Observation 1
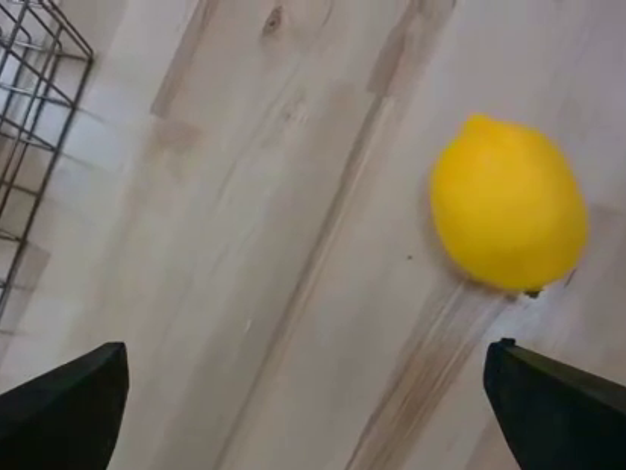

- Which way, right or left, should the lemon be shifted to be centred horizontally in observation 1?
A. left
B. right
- A. left
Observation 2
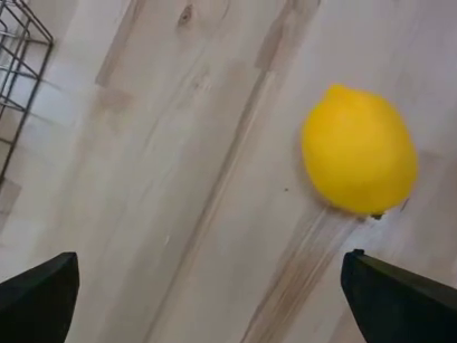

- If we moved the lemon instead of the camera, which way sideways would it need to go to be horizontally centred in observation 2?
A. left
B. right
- A. left
